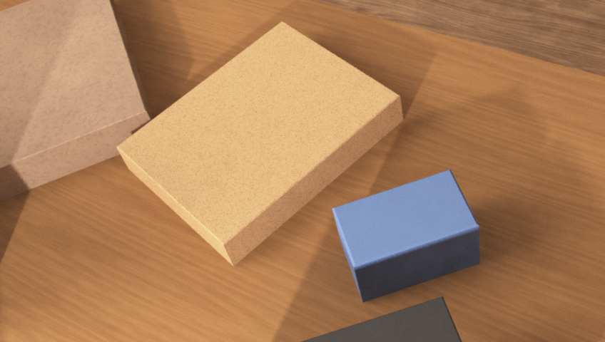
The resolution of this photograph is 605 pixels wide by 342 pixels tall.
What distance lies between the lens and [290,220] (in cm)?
59.4

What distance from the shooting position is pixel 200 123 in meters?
0.628

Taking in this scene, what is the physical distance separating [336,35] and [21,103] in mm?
265

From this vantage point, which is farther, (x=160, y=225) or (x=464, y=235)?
(x=160, y=225)

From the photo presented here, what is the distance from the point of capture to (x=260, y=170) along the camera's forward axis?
589 millimetres

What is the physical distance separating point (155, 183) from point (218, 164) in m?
0.049

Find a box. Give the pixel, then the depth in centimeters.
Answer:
(260, 139), 60.7 centimeters

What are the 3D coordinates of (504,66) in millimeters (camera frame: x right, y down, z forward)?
(158, -82, 647)

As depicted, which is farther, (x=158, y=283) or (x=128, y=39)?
(x=128, y=39)

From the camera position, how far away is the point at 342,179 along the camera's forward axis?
60.8 cm

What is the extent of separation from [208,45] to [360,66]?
0.461 feet

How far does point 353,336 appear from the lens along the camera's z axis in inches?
17.69

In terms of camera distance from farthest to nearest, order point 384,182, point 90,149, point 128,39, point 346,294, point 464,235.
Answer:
point 128,39, point 90,149, point 384,182, point 346,294, point 464,235

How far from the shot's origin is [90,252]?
60.9 centimetres

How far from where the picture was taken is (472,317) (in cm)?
52.3

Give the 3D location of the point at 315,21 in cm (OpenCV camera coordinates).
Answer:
(1.1, -13.0, 71.8)

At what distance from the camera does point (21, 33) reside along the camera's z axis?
0.725m

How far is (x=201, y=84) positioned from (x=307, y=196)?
0.437 feet
